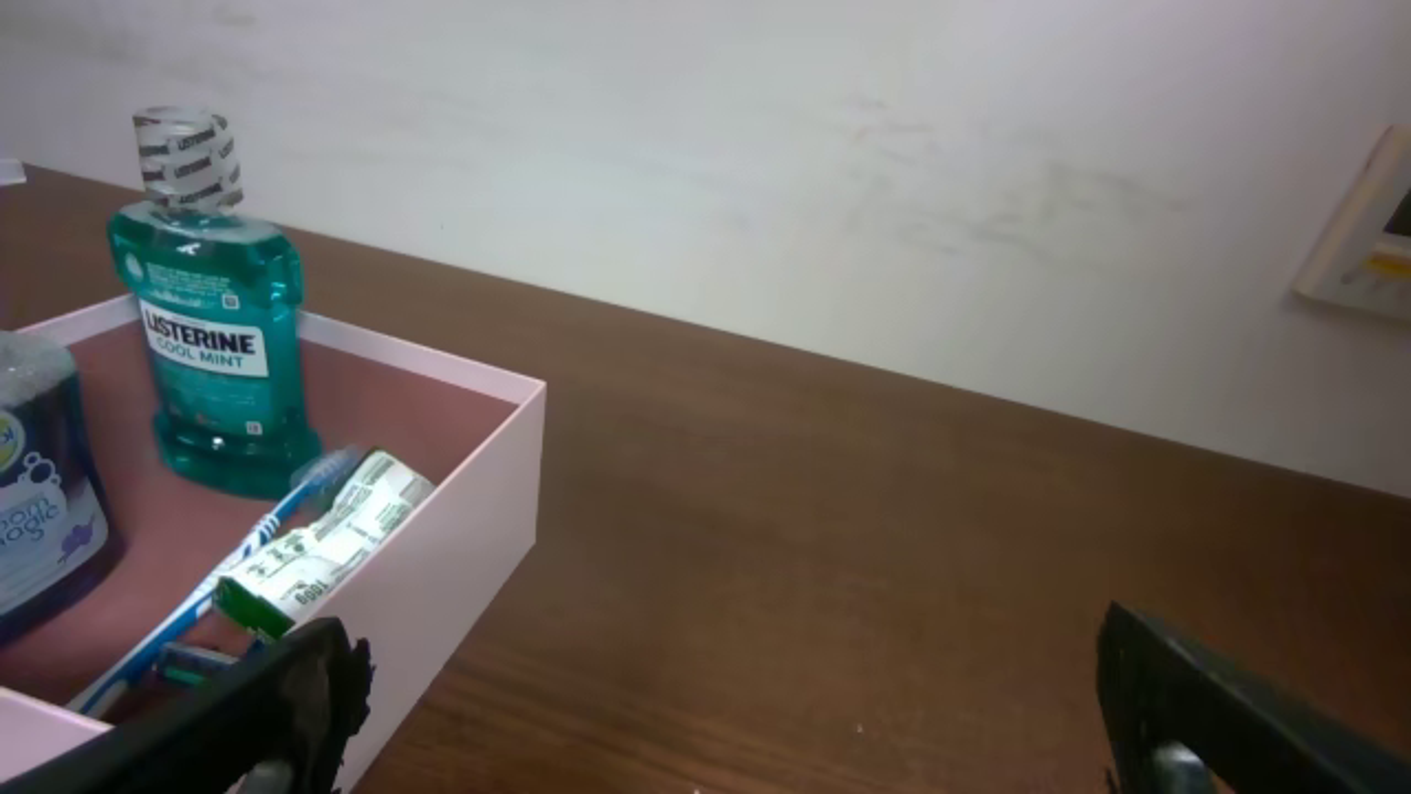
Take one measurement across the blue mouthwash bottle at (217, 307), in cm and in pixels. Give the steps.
Physical size ~ 17.5 cm
Edge pixels: (169, 109), (264, 497)
Size in pixels = sqrt((264 - 169)**2 + (497 - 109)**2) = 399 px
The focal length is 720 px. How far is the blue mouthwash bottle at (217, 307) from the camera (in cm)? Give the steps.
Depth = focal length * physical size / size in pixels = 720 * 17.5 / 399 = 31.6 cm
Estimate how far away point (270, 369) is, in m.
0.32
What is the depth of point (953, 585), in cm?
38.7
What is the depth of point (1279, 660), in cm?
38.2
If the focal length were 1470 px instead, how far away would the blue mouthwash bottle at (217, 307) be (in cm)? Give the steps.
Depth = focal length * physical size / size in pixels = 1470 * 17.5 / 399 = 64.5 cm
